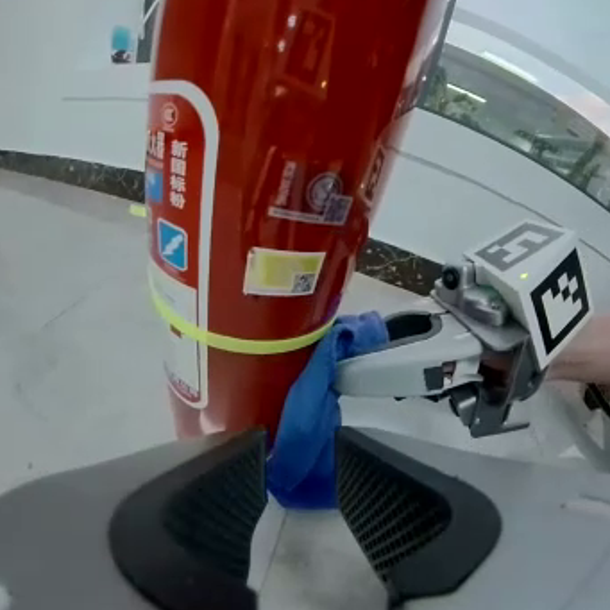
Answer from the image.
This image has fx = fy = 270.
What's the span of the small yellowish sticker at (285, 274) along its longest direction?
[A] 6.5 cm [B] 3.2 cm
[B]
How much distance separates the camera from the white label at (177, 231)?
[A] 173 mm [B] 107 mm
[B]
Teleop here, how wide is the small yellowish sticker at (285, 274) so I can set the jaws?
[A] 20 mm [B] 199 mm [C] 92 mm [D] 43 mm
[A]
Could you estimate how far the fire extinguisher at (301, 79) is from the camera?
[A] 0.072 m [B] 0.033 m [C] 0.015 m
[A]
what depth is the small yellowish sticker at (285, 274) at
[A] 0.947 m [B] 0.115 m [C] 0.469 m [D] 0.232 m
[B]
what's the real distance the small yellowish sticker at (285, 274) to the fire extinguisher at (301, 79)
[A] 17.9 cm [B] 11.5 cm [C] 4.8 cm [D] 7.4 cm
[D]
